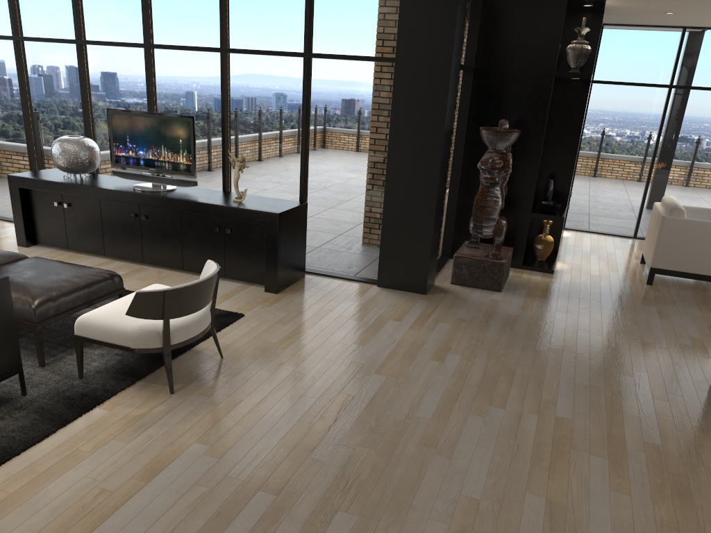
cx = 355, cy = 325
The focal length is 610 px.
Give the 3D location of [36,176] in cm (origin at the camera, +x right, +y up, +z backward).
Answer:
(-322, 150, -618)

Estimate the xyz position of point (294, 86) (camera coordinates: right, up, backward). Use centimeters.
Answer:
(-57, 221, -568)

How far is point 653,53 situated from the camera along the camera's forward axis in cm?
798

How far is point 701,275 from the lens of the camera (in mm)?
6402

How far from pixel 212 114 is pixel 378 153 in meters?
1.75

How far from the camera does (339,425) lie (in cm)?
354

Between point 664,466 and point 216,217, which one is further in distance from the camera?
point 216,217

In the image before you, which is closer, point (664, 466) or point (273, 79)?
point (664, 466)

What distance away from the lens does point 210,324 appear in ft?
13.4

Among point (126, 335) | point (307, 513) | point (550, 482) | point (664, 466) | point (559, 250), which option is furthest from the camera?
point (559, 250)

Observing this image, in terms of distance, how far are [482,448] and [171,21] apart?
5017mm

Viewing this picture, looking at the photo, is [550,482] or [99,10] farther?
[99,10]

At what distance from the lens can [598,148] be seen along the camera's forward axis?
8.57 metres

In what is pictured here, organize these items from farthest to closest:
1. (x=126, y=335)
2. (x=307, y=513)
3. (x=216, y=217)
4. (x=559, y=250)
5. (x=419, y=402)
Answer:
(x=559, y=250)
(x=216, y=217)
(x=419, y=402)
(x=126, y=335)
(x=307, y=513)

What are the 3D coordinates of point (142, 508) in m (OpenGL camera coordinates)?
(-0.96, -0.83, -2.77)

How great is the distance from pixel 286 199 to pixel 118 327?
8.81 feet

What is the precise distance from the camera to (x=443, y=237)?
22.1 ft

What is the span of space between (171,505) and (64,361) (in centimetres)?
173

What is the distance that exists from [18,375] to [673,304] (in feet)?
18.7

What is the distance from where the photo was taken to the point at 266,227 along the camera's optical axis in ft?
17.6

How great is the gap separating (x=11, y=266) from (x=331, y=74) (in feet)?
10.3

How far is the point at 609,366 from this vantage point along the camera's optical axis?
4.56 metres

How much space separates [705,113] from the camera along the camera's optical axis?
8.01 meters
